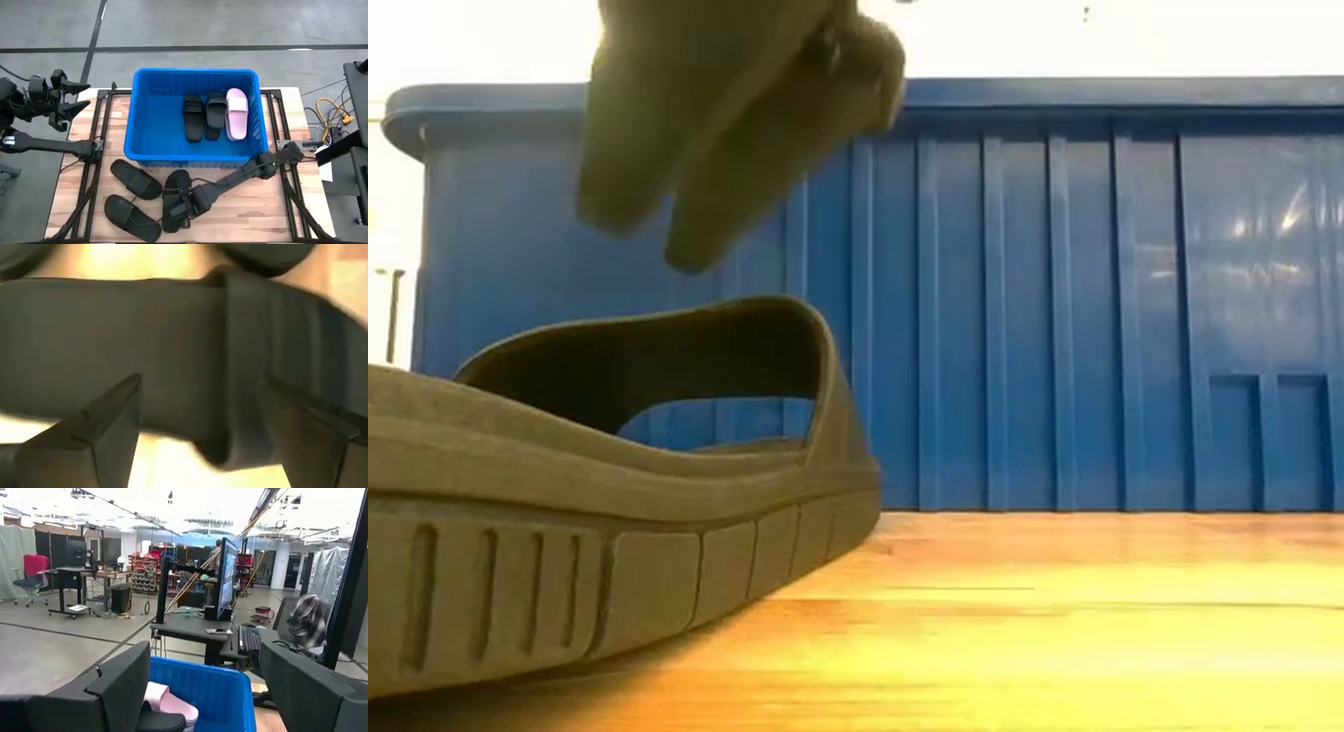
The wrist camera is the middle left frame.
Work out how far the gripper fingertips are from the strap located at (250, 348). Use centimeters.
Estimated at 5.1cm.
